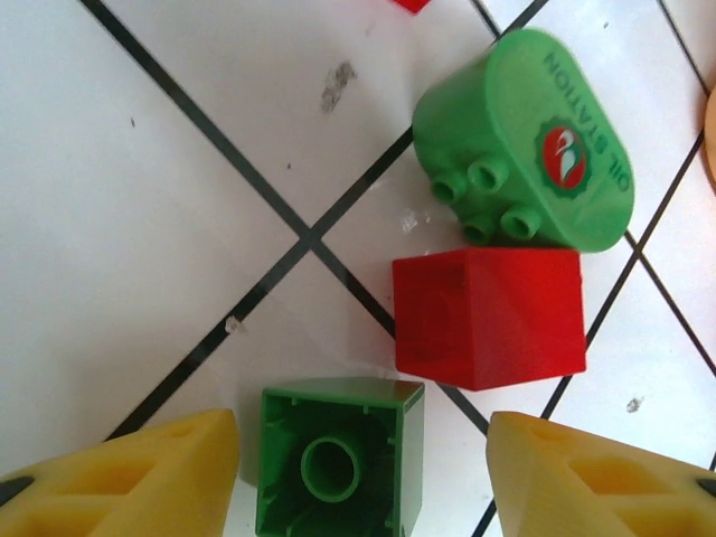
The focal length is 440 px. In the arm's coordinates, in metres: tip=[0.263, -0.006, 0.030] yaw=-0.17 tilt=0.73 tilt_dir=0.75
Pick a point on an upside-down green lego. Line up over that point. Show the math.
Upside-down green lego: at (333, 468)
Spot straight below the gripper: (362, 432)
Error right in the picture ≈ -0.006 m
Error up in the picture ≈ -0.007 m
Picture right, in the arm's axes = (cos(yaw), sin(yaw)) = (cos(-0.17), sin(-0.17)) = (0.986, -0.169)
Picture up, in the arm's axes = (-sin(yaw), cos(yaw)) = (0.169, 0.986)
Move = error right * picture right + error up * picture up = -0.006 * (0.986, -0.169) + (-0.007) * (0.169, 0.986) = (-0.007, -0.006) m
Target = tip + move = (0.263, -0.006) + (-0.007, -0.006) = (0.256, -0.012) m
Distance to move = sqrt((-0.007)^2 + (-0.006)^2) = 0.009 m
Lined up to begin with (within 0.02 m)? 0.009 < 0.02, so yes
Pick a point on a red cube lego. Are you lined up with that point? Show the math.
Red cube lego: at (489, 317)
Spot straight below the gripper: (362, 432)
Error right in the picture ≈ 0.026 m
Error up in the picture ≈ 0.025 m
Picture right, in the arm's axes = (cos(yaw), sin(yaw)) = (cos(-0.17), sin(-0.17)) = (0.986, -0.169)
Picture up, in the arm's axes = (-sin(yaw), cos(yaw)) = (0.169, 0.986)
Move = error right * picture right + error up * picture up = 0.026 * (0.986, -0.169) + 0.025 * (0.169, 0.986) = (0.030, 0.020) m
Target = tip + move = (0.263, -0.006) + (0.030, 0.020) = (0.293, 0.014) m
Distance to move = sqrt(0.030^2 + 0.020^2) = 0.036 m
Lined up (within 0.02 m)? 0.036 >= 0.02, so no
